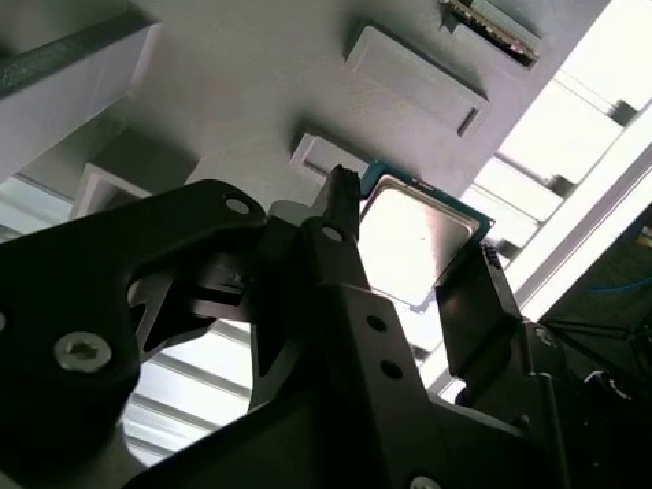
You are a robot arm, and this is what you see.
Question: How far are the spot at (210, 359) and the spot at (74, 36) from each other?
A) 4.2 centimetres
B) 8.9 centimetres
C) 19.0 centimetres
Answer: C

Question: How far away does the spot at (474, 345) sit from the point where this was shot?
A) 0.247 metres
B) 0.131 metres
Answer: B

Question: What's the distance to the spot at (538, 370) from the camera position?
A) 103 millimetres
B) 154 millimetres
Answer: A

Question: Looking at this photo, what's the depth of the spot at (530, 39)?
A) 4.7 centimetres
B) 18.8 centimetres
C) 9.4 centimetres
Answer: B

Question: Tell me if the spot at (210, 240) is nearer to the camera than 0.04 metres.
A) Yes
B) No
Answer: B

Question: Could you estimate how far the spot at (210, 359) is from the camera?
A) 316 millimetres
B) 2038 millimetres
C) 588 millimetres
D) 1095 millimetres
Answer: A

